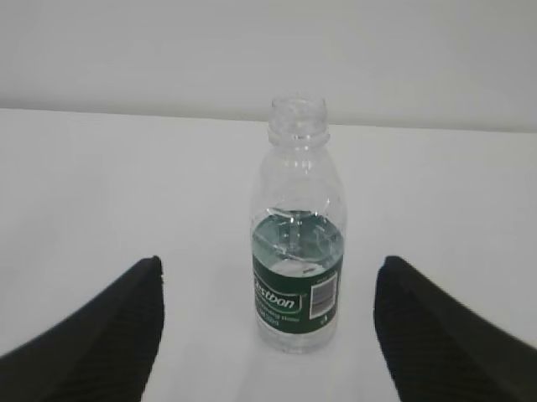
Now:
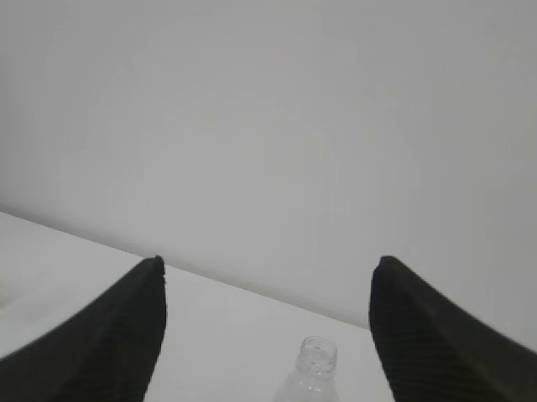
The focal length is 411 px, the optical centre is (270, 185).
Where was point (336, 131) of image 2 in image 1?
out of view
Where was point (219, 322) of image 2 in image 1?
[183, 156]
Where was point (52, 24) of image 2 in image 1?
out of view
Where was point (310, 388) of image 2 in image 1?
[297, 164]
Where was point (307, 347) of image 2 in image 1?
[282, 110]
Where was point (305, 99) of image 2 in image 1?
out of view
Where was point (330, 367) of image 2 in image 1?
[320, 125]
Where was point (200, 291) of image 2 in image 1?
[154, 132]
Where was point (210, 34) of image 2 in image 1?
out of view
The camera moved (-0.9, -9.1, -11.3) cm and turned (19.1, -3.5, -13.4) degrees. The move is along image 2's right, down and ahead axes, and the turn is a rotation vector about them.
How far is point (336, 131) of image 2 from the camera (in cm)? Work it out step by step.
Same point in image 1: out of view, so can't triangulate
Depth by eye ≈ 58.9 cm
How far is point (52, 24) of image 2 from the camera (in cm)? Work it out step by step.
Same point in image 1: out of view, so can't triangulate
Depth by eye ≈ 69.8 cm
